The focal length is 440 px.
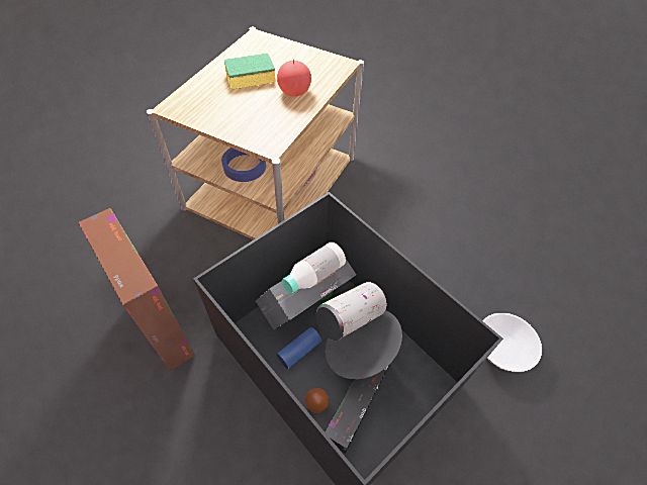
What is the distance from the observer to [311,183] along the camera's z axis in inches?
44.99

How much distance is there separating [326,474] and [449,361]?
0.987 ft

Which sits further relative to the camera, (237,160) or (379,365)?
(237,160)

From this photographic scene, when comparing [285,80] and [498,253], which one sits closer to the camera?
[285,80]

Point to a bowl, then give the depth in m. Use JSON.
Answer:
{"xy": [515, 343], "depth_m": 0.899}

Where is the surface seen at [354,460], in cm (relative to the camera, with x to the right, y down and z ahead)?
(5.4, 37.9, 76.3)

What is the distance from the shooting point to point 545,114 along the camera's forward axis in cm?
135.7

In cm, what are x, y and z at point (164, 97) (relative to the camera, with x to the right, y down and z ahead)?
(-49.4, -45.0, 136.0)

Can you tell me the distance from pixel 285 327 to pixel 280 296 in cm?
15.3

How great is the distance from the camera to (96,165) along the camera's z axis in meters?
1.178

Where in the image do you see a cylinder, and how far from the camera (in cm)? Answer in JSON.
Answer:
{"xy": [298, 348], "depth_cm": 84.5}

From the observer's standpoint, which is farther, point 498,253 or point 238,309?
point 498,253

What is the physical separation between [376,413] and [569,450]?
0.347m

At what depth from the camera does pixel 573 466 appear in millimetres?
769

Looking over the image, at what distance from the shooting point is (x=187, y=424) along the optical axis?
0.794m

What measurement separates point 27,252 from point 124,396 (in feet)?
1.467

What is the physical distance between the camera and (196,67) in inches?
57.52

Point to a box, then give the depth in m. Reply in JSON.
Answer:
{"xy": [136, 288], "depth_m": 0.652}

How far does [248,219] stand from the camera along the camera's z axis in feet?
3.495

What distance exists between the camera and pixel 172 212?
1087 millimetres

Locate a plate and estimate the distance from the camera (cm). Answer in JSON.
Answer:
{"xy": [365, 348], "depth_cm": 79.5}
